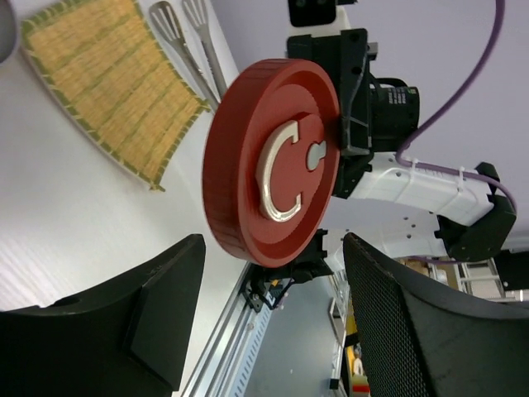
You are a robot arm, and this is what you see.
**How far past the fingertips, in the pointing direction, is the red lid at (278, 111)?**
About 5.6 cm.

**Is the red lid at (278, 111) left or right of the gripper, and by how much?**
Approximately 0.3 cm to the right.

